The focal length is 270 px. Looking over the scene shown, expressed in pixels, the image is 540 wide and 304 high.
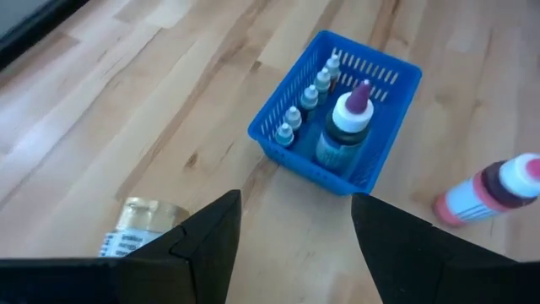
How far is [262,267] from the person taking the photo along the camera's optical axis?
0.784 feet

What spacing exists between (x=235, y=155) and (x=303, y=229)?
101 millimetres

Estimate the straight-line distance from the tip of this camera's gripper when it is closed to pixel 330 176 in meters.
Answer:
0.118

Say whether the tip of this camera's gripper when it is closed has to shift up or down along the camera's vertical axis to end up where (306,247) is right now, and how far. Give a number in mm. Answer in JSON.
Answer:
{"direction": "down", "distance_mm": 65}

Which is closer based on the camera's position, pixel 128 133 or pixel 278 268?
pixel 278 268

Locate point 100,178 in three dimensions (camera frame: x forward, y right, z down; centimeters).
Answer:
(27.3, -17.3, 2.4)

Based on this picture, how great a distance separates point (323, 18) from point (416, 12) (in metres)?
0.138

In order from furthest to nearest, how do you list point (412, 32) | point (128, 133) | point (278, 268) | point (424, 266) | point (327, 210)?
point (412, 32), point (128, 133), point (327, 210), point (278, 268), point (424, 266)

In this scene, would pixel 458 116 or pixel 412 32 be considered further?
pixel 412 32

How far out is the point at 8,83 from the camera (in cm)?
32.5

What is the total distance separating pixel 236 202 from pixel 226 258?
0.019 m

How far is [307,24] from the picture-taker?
379 millimetres

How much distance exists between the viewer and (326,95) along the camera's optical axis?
305 mm

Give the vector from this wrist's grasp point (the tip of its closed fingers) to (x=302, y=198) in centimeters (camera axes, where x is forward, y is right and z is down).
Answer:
(15.8, 1.9, 2.4)

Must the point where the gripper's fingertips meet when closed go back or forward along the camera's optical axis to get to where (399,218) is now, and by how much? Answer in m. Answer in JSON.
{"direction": "back", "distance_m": 0.030}

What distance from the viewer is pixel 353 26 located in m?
0.379

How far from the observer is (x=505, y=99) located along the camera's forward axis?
12.81 inches

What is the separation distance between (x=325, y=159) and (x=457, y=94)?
0.697ft

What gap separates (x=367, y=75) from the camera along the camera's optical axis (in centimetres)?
30.0

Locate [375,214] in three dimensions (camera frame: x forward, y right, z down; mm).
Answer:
(87, 33, 19)

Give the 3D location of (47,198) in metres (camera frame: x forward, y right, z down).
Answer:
(0.263, -0.219, 0.043)

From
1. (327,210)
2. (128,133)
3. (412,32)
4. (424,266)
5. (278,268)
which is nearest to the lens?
(424,266)

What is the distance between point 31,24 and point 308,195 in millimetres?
411

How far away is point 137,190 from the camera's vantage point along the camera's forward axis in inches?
10.57

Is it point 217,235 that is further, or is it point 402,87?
point 402,87

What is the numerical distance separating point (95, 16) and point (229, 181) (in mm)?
320

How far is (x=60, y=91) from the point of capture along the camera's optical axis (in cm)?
32.0
